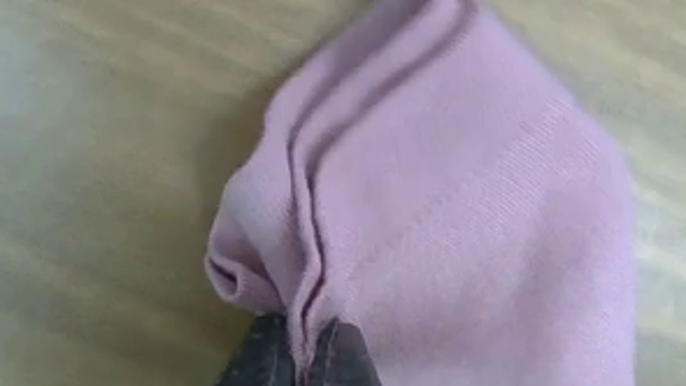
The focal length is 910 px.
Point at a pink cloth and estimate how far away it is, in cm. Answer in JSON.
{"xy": [429, 196], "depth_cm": 14.9}
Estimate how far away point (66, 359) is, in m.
0.149
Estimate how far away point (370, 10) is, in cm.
14.5
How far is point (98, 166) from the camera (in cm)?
14.3
